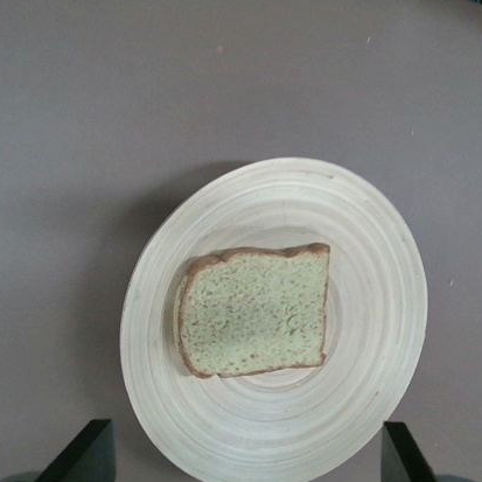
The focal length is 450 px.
pre-approach end effector alignment for the plate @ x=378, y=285 (m): 0.112 to the right / 0.028 up
required vertical gripper shift to the toast, wrist frame (m): 0.013 up
fingertips to the toast along approach axis (m): 0.226
